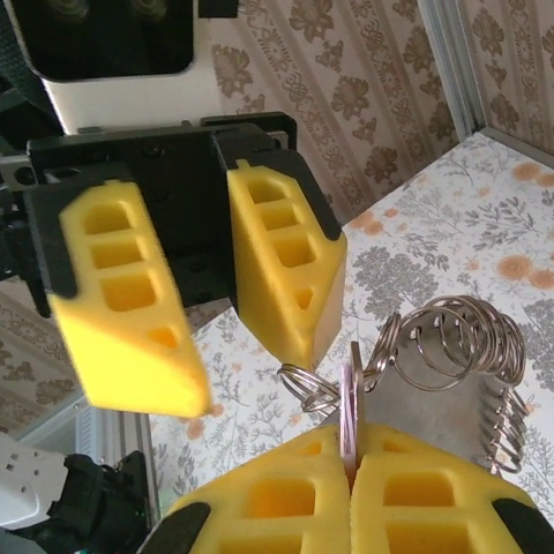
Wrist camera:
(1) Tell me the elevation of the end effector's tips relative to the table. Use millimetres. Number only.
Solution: 383
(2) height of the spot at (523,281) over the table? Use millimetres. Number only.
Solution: 0
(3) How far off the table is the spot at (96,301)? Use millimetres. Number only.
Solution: 422
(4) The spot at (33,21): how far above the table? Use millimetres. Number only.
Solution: 464
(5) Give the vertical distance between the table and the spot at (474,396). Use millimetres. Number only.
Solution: 316
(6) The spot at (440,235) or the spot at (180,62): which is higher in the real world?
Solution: spot at (180,62)
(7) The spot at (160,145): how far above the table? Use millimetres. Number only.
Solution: 423
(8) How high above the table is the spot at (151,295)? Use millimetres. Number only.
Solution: 413
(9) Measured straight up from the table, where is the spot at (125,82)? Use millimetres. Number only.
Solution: 441
